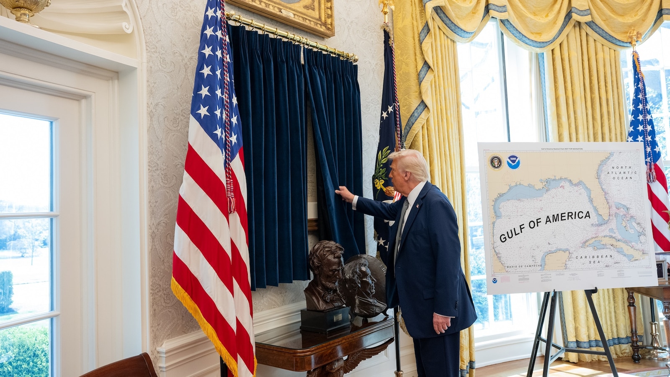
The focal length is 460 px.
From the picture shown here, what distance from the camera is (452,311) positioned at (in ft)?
7.61

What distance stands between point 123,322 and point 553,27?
13.2 feet

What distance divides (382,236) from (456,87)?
1.45 m

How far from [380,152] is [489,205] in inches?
31.3

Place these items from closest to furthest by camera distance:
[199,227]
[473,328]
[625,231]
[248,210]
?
[199,227] → [248,210] → [625,231] → [473,328]

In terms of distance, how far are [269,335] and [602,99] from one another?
141 inches

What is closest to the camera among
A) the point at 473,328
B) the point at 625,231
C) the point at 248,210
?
the point at 248,210

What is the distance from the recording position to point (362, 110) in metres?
3.43

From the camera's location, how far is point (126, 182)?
214cm

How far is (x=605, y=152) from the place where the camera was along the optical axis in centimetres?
303

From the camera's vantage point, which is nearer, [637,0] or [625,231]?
[625,231]

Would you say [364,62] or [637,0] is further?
[637,0]

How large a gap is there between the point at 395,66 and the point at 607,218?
5.96 ft

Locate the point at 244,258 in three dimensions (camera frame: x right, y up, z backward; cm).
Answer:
(-42, -32, -214)

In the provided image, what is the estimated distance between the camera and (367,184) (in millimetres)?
3412

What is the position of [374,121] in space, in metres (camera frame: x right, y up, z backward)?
(0.30, 0.51, -3.53)

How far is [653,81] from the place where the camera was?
176 inches

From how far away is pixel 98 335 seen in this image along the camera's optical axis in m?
2.08

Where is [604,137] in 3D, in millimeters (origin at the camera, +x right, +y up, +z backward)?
(2401, 454, -4141)

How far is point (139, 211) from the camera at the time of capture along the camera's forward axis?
2082mm

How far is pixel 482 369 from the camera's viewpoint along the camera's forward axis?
392cm

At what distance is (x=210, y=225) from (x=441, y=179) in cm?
212
